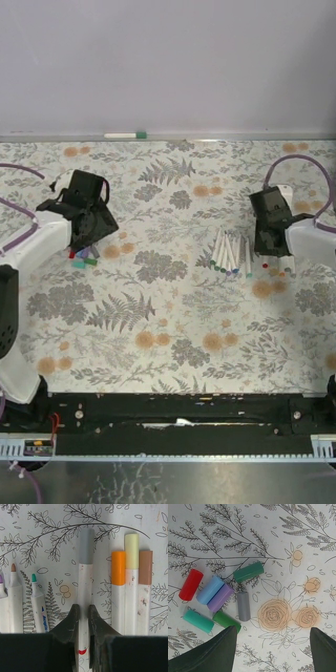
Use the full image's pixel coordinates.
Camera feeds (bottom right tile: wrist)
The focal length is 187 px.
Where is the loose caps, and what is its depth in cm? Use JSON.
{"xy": [220, 598], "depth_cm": 18.7}
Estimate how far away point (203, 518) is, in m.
0.17
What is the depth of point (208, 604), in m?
0.19
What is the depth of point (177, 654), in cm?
20.2
